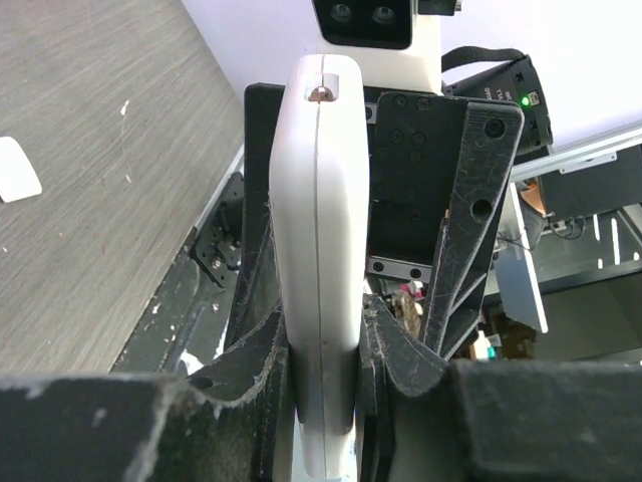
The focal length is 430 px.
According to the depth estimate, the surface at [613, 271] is 418.6 centimeters from the camera.
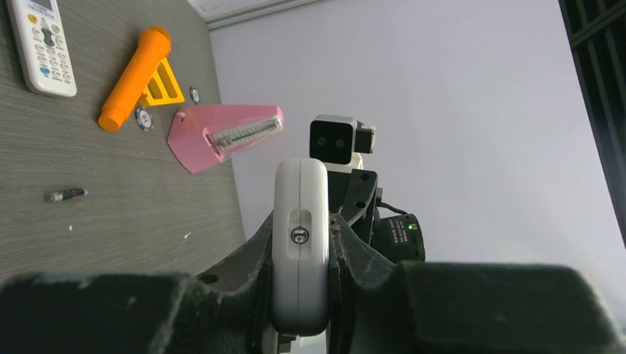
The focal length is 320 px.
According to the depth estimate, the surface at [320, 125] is 29.9 centimeters from the camera.
